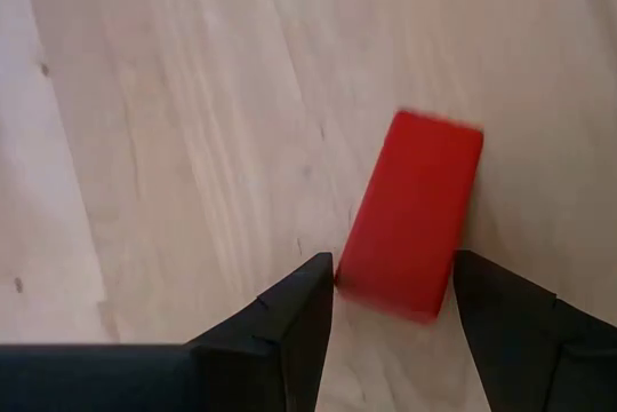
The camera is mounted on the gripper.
Input: To aim at the red block, must I shift up or down in what my camera sees?
Output: Up.
